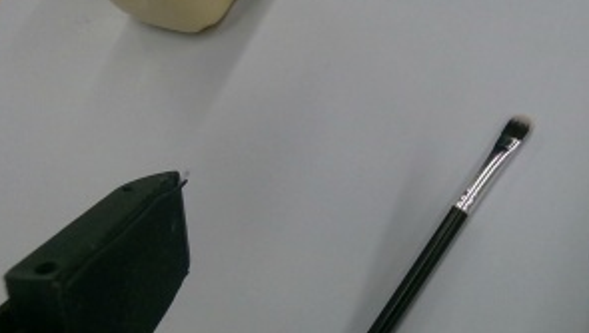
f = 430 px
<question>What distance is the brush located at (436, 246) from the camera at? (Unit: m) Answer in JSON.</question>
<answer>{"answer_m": 0.172}</answer>
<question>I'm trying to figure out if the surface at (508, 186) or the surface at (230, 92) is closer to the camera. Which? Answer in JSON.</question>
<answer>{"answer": "surface at (508, 186)"}</answer>
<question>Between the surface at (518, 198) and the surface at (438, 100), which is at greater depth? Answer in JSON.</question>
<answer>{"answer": "surface at (438, 100)"}</answer>
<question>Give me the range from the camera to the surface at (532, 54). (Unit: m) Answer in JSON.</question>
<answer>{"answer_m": 0.193}</answer>
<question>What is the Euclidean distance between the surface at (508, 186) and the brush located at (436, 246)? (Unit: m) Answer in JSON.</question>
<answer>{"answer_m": 0.040}</answer>
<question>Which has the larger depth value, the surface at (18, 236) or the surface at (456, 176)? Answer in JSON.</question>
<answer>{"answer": "surface at (18, 236)"}</answer>
